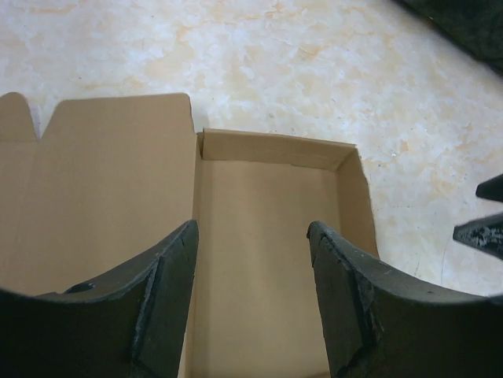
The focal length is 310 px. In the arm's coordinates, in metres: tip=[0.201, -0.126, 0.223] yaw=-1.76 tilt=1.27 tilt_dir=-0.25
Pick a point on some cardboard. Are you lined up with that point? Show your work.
Cardboard: pixel (119, 169)
Spot straight below the gripper: (222, 278)
Error right in the image: about -0.112 m
Error up in the image: about 0.096 m
Image right, in the arm's axes = (cos(yaw), sin(yaw)) = (cos(-1.76), sin(-1.76)) = (-0.188, -0.982)
Image up, in the arm's axes = (-sin(yaw), cos(yaw)) = (0.982, -0.188)
Move = error right * image right + error up * image up = -0.112 * (-0.188, -0.982) + 0.096 * (0.982, -0.188) = (0.115, 0.092) m
Goal = tip + move = (0.201, -0.126) + (0.115, 0.092) = (0.316, -0.034) m
Distance to move = sqrt(0.115^2 + 0.092^2) = 0.147 m
Lined up (within 0.02 m)? 0.147 >= 0.02, so no
